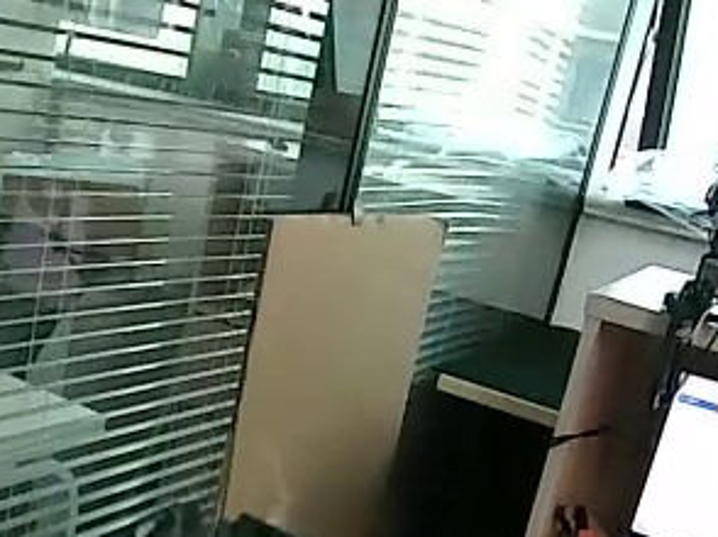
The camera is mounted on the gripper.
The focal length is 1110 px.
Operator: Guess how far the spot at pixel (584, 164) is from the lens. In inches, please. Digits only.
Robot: 74.8
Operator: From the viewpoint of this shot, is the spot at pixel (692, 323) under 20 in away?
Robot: no
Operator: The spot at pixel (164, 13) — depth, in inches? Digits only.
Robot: 35.6
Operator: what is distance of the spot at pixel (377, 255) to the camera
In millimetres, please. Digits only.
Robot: 1303
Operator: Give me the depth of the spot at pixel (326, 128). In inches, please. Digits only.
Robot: 45.7
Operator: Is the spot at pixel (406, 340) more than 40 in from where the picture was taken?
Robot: yes
